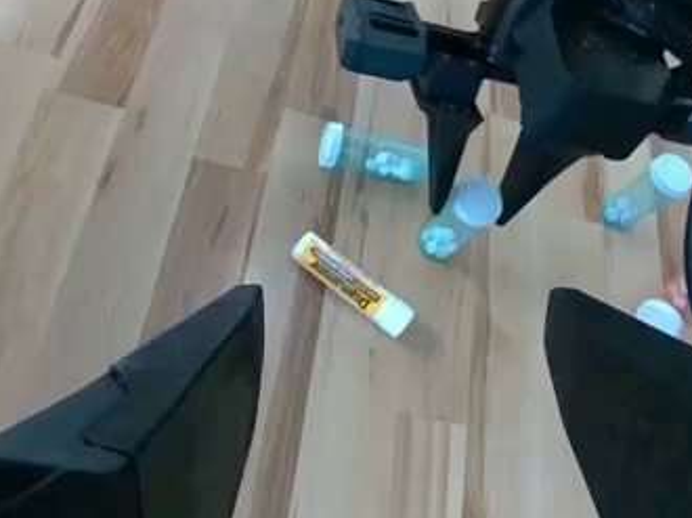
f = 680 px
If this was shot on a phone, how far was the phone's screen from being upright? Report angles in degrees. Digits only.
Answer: 64
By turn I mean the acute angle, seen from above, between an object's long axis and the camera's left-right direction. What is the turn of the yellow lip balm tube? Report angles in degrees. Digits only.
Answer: 35
